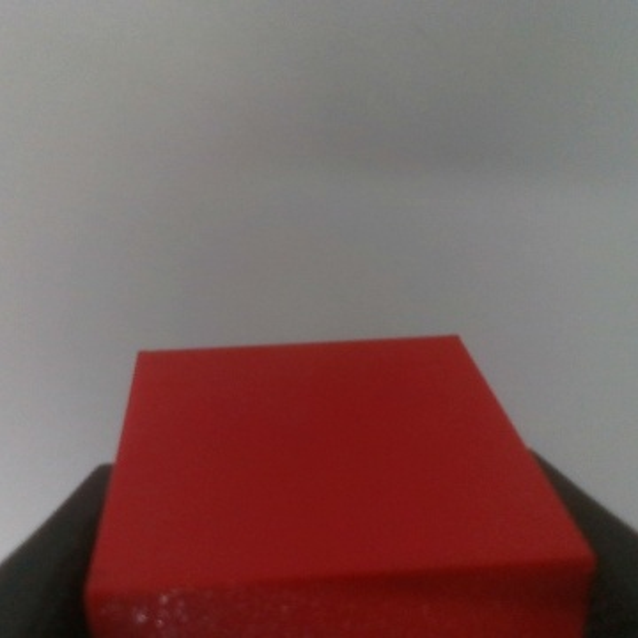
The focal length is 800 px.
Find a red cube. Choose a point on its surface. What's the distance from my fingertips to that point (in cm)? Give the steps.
Where the fingertips would meet: pixel (324, 528), depth: about 11.9 cm
Red cube: pixel (335, 505), depth: about 8.5 cm
Ahead = object depth - fingertip depth = 8.5 - 11.9 = -3.4 cm
Right of the fingertips: about 0.0 cm
Down from the fingertips: about -1.1 cm
Total distance = sqrt(ahead^2 + right^2 + down^2) = sqrt((-3.4)^2 + 0.0^2 + (-1.1)^2) = 3.6 cm
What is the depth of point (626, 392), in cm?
21.8
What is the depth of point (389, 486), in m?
0.089
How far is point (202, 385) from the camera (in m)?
0.110
